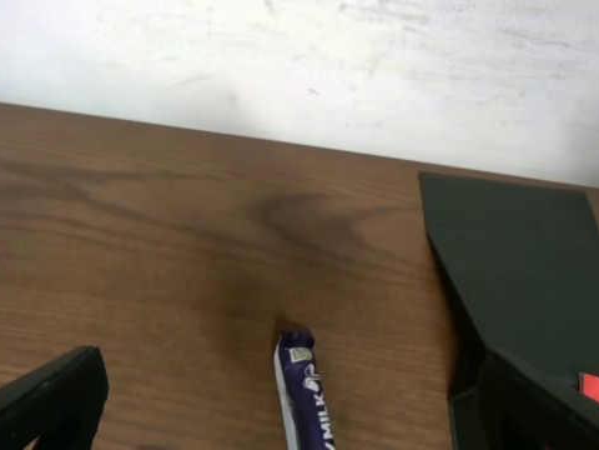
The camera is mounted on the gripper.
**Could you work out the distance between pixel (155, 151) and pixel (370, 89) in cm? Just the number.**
24.1

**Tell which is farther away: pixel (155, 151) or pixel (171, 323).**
pixel (155, 151)

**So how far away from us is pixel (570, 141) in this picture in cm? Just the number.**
47.9

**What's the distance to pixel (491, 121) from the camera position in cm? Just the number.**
46.3

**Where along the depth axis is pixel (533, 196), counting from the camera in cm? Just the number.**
46.3

